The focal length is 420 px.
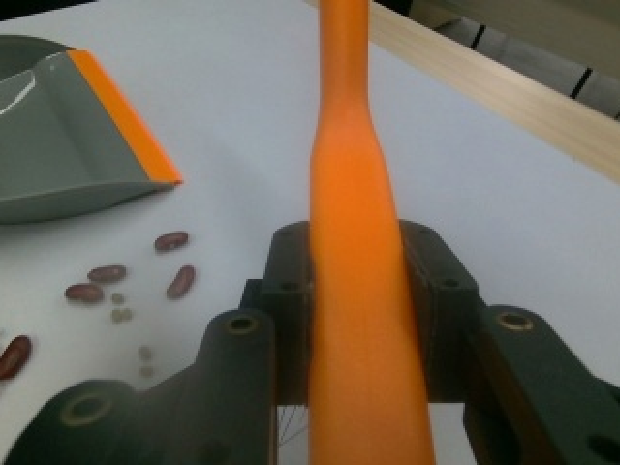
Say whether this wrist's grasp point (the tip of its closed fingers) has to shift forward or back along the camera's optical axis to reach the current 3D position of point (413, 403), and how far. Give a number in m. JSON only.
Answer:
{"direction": "back", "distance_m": 0.043}

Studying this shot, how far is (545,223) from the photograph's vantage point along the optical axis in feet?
0.71

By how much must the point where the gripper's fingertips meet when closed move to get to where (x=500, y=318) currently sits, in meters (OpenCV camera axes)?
(0.022, 0.008, -0.044)

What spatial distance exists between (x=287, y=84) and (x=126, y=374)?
0.724 ft

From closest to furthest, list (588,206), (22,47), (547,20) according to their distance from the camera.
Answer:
(588,206), (22,47), (547,20)

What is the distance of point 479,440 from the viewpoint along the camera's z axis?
0.07 metres

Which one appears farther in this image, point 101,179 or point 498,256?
point 101,179

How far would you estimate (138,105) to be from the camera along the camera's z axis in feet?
0.92

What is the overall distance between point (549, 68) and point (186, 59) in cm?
161.2

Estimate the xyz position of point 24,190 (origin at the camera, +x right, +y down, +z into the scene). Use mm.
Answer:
(-152, -22, 224)

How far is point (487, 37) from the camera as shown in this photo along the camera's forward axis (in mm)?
1660

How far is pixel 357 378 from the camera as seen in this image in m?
0.07

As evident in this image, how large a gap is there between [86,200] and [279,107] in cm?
13.6

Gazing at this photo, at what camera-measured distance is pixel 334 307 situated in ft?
0.26

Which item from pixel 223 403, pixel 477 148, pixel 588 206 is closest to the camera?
pixel 223 403

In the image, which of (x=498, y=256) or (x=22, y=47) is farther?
(x=22, y=47)

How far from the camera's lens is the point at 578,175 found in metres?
0.24

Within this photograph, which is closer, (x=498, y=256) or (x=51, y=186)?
(x=498, y=256)

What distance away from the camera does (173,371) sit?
0.534ft

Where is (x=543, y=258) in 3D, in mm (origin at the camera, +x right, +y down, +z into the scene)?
(113, 13, 202)

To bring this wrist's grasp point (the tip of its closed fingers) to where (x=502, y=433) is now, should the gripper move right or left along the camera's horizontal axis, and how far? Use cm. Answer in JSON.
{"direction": "right", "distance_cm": 1.9}

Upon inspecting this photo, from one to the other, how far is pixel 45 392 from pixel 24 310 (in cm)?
4.2

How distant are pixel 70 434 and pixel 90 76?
0.30m

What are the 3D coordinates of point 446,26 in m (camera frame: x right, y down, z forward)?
(0.597, -0.900, 1.820)

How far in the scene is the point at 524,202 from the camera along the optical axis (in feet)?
0.74

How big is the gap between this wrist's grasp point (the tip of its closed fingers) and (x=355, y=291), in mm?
35

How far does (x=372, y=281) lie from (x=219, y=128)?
0.700 ft
